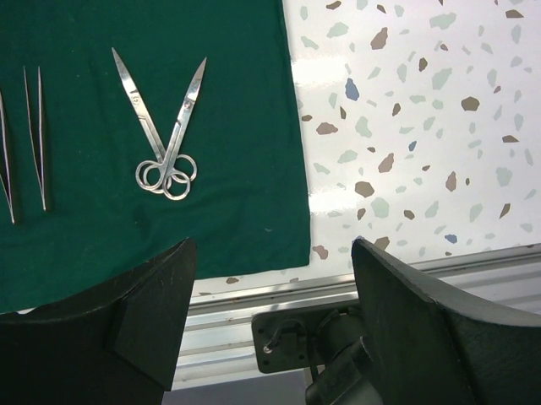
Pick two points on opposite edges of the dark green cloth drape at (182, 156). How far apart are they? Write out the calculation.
Real size ≈ 27.7 cm
Opposite edges: (12, 156), (302, 156)
Size in pixels = 302 - 12 = 290 px
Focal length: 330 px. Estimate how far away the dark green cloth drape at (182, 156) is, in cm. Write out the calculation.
Distance from the camera = focal length * real size / size in pixels = 330 * 27.7 / 290 = 31.5 cm
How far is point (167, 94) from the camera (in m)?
0.311
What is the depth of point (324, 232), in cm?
35.2
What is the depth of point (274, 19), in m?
0.304
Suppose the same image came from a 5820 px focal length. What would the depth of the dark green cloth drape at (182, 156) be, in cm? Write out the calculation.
Distance from the camera = focal length * real size / size in pixels = 5820 * 27.7 / 290 = 555.9 cm
